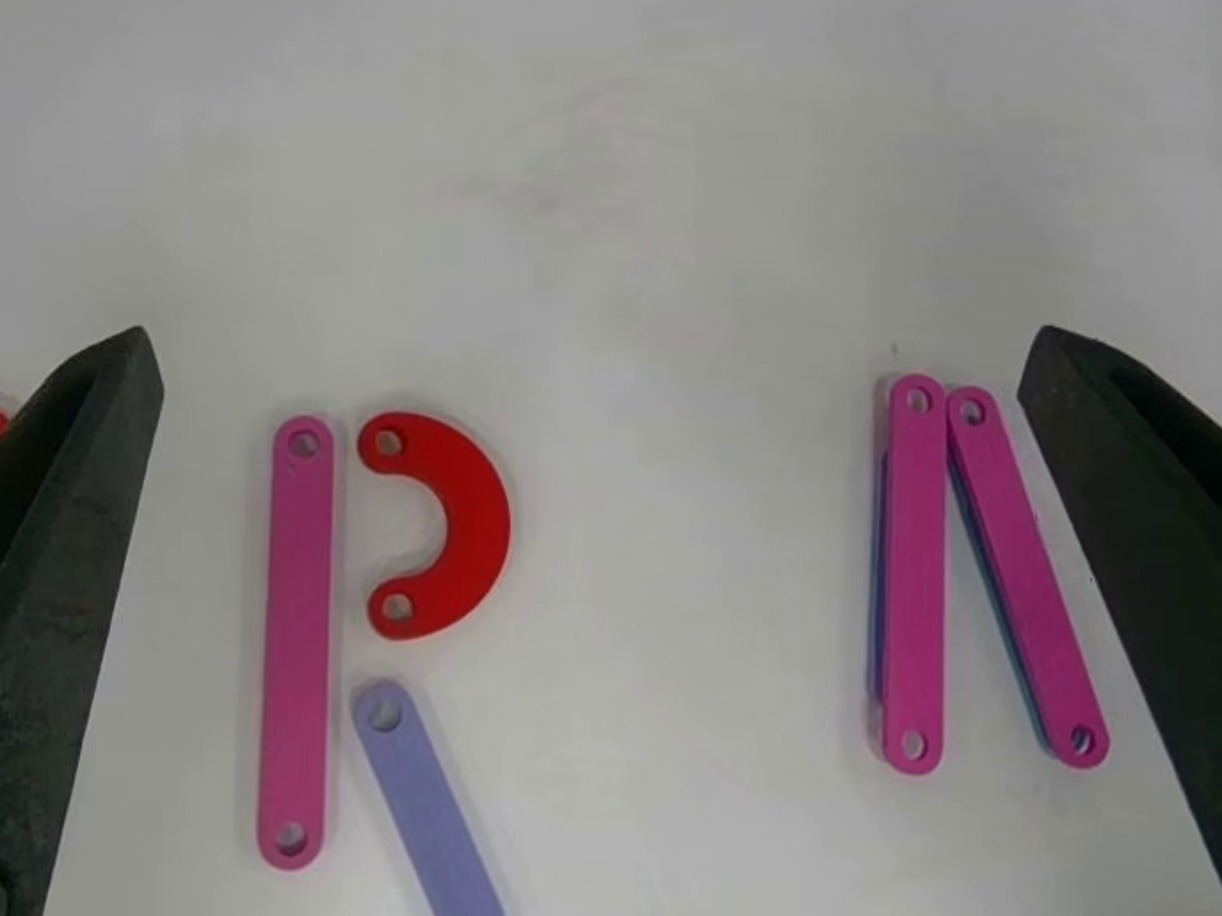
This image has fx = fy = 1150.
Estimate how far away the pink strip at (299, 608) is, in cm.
32.8
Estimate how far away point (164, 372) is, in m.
0.349
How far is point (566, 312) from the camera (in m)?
0.381
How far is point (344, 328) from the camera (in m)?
0.364
